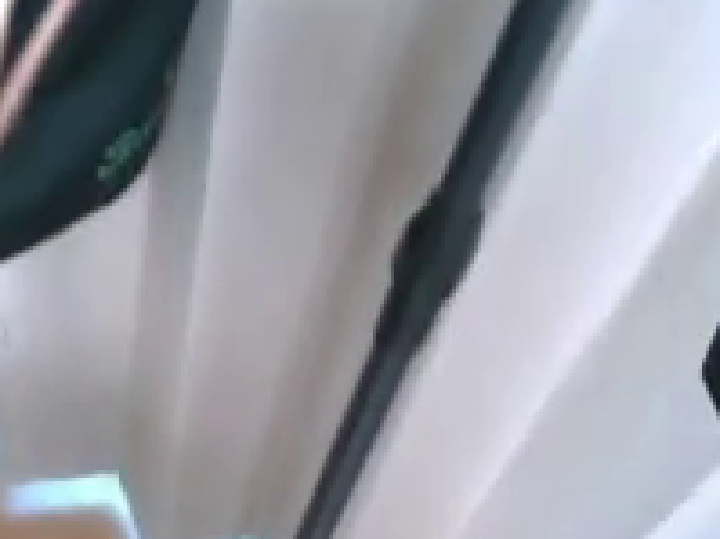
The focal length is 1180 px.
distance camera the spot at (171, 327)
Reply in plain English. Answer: Somewhere near 98.4 cm.
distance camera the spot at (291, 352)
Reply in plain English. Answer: Somewhere near 100.7 cm.
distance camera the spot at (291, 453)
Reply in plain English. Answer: Somewhere near 111.0 cm.
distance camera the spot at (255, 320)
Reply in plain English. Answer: Somewhere near 96.7 cm.
